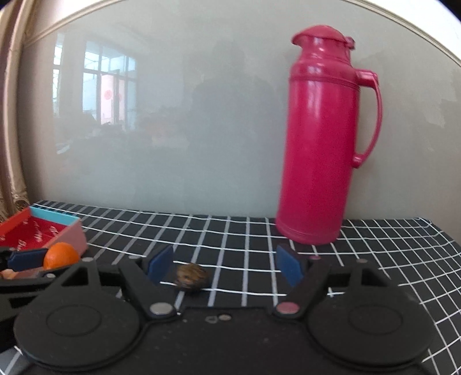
Ignore everything else; how wide is the walnut at column 192, row 277 (centimetres)? Leave out the unit. Answer: 4.1
Camera distance of the tall pink thermos at column 323, row 138 (centimetres)? Leave out the unit. Answer: 30.8
which is deeper the box at column 43, row 234 or the mandarin at column 60, row 255 Answer: box
